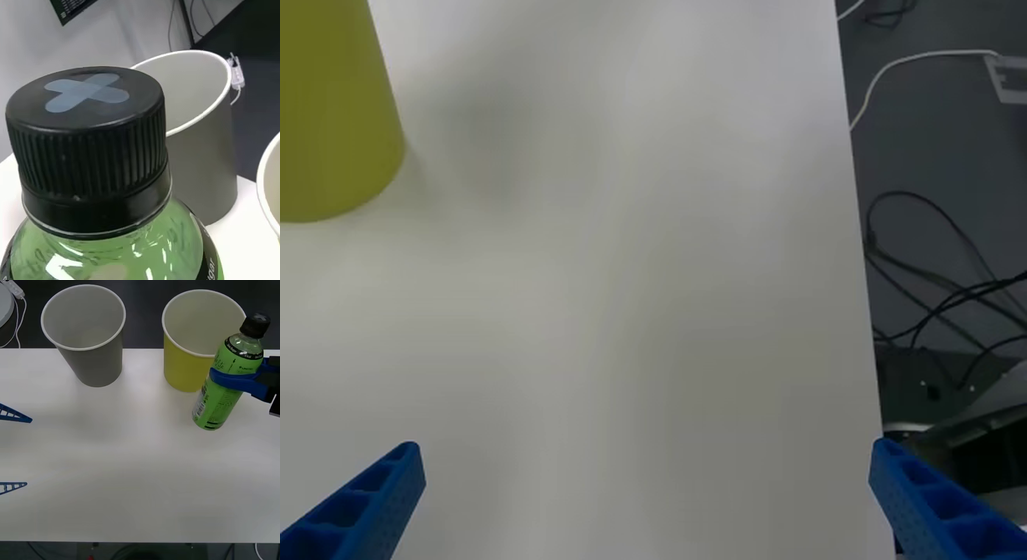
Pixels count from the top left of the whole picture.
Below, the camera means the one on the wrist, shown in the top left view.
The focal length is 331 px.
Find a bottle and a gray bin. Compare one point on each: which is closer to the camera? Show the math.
Bottle: pixel (109, 272), depth: about 8.6 cm
Gray bin: pixel (199, 120), depth: about 38.5 cm
Compare the depths: 8.6 < 38.5
Closer: bottle
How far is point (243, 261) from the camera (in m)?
0.48
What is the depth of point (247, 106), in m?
1.83
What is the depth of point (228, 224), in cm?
53.7
